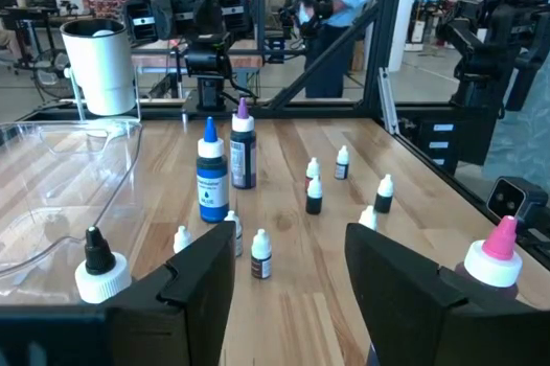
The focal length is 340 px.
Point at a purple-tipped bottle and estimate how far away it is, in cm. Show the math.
Pixel: (244, 136)
Opposite edges: (243, 98), (243, 188)
Size in the image = 188 − 98 = 90 px
True size ≈ 11.9 cm
Depth = focal length × true size / size in the image = 340 × 11.9 / 90 = 45.0 cm
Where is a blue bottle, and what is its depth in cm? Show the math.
Pixel: (211, 161)
Opposite edges: (212, 119), (212, 222)
Size in the image = 222 − 119 = 103 px
True size ≈ 11.6 cm
Depth = focal length × true size / size in the image = 340 × 11.6 / 103 = 38.3 cm
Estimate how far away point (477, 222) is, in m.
0.392
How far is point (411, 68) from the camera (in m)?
4.455
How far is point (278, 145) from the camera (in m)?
0.610
